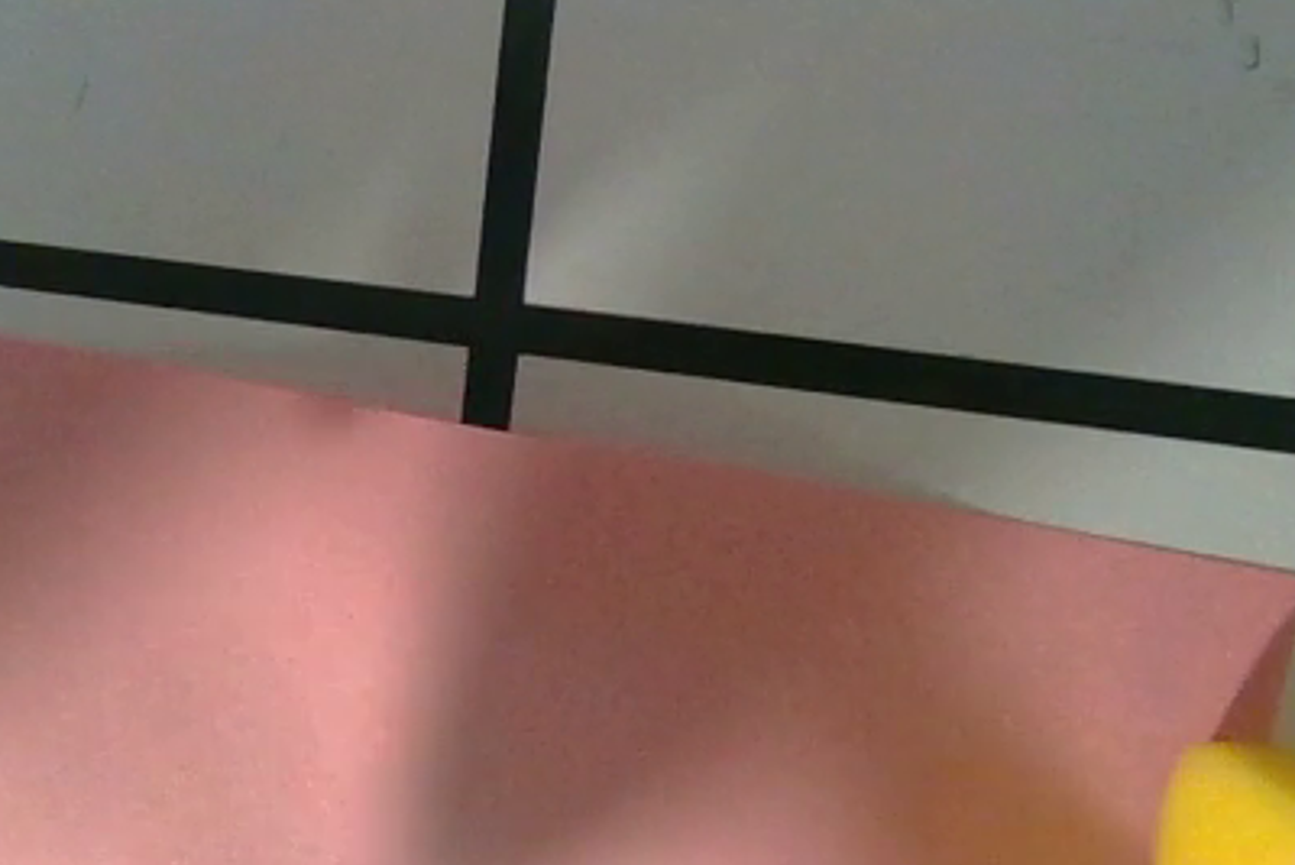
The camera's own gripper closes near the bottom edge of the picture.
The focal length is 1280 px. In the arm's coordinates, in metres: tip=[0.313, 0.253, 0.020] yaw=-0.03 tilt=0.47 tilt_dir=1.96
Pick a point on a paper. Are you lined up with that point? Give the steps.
Paper: pixel (445, 704)
Going straight down, the gripper lands at: (558, 786)
Error right in the picture ~ -0.009 m
Error up in the picture ~ 0.006 m
Picture right, in the arm's axes = (cos(yaw), sin(yaw)) = (cos(-0.03), sin(-0.03)) = (1.000, -0.030)
Picture up, in the arm's axes = (-sin(yaw), cos(yaw)) = (0.030, 1.000)
Move = error right * picture right + error up * picture up = -0.009 * (1.000, -0.030) + 0.006 * (0.030, 1.000) = (-0.009, 0.006) m
Target = tip + move = (0.313, 0.253) + (-0.009, 0.006) = (0.304, 0.259) m
Length of the move = sqrt((-0.009)**2 + 0.006**2) = 0.011 m
Lined up (within 0.02 m)? 0.011 < 0.02, so yes
